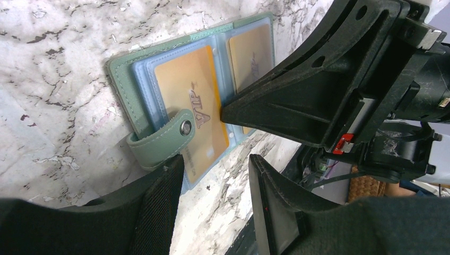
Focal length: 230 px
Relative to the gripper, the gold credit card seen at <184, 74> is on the left.
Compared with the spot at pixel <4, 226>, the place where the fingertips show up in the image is higher.
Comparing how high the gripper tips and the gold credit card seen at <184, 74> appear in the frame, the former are lower.
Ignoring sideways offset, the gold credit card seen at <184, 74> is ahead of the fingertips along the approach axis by 4.0 centimeters.
